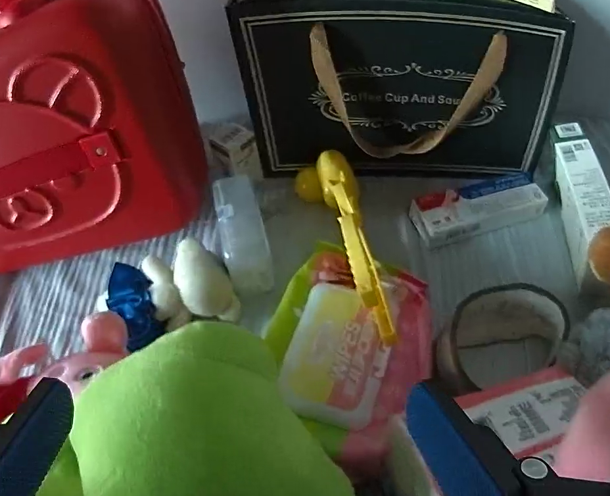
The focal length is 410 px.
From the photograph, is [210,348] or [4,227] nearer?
[210,348]

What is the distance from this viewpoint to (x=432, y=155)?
1.153 ft

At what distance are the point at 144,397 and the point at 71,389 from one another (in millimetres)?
107

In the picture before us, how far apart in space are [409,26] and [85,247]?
32.8cm

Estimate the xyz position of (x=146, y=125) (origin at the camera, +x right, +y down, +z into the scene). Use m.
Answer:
(-0.108, -0.087, 0.258)

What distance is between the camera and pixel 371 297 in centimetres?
27.2

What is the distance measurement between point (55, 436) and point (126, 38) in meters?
0.235

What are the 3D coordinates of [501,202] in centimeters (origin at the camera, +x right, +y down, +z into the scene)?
(17.9, -4.1, 33.5)

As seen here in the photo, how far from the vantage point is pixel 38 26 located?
18.4 centimetres

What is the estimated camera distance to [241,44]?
28.6cm

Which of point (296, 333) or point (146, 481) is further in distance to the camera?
point (296, 333)

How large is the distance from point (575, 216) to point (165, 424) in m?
0.323

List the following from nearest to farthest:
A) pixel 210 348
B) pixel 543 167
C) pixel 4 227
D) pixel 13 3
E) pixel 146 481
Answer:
pixel 146 481 → pixel 210 348 → pixel 13 3 → pixel 4 227 → pixel 543 167

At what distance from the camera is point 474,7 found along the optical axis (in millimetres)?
245

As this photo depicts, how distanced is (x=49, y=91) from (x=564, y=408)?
355 mm

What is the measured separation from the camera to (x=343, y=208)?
11.93 inches

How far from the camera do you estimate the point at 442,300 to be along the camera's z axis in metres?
0.298

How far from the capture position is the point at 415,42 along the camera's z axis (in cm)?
27.3

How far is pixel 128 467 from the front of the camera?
0.368 ft

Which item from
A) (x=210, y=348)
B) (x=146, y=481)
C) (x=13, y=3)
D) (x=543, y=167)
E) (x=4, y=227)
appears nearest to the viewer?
(x=146, y=481)

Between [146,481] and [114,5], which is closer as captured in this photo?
[146,481]

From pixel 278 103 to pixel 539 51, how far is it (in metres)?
0.229

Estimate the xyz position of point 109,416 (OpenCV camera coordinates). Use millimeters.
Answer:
(-69, 61, 124)
